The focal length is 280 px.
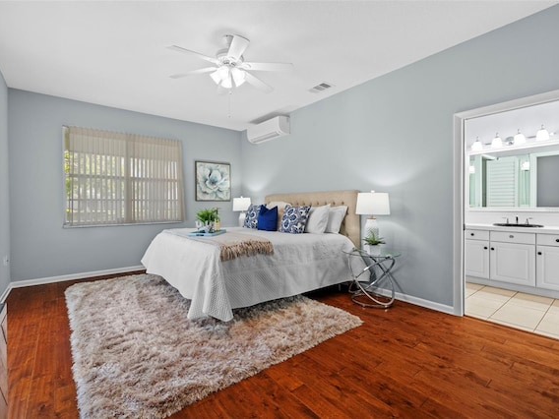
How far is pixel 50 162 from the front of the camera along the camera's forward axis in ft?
12.8

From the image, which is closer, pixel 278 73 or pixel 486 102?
pixel 486 102

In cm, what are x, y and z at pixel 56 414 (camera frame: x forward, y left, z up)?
(144, 119, -110)

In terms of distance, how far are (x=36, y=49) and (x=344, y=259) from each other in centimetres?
406

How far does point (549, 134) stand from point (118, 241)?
20.8ft

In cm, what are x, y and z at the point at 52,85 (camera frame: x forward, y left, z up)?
(353, 299, 164)

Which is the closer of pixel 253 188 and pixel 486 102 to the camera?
pixel 486 102

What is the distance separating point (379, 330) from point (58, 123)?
4.95 metres

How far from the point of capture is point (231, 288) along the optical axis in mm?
2572

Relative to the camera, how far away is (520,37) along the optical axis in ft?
8.28

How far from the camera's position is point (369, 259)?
11.9 ft

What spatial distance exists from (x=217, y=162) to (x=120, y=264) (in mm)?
2594

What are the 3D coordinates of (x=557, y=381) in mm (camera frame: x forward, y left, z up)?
(1861, -1751, -1087)

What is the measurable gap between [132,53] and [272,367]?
3218mm

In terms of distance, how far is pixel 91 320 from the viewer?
2.55 m

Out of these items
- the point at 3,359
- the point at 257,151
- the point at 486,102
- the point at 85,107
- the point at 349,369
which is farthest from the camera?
the point at 257,151

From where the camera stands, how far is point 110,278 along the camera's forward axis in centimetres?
399

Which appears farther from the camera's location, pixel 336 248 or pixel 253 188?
pixel 253 188

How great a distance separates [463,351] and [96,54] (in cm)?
431

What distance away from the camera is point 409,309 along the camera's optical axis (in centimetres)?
307

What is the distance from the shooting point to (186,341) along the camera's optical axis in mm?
2183

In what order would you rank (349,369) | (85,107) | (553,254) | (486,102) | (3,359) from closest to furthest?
(3,359), (349,369), (486,102), (553,254), (85,107)

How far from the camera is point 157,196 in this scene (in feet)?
15.9
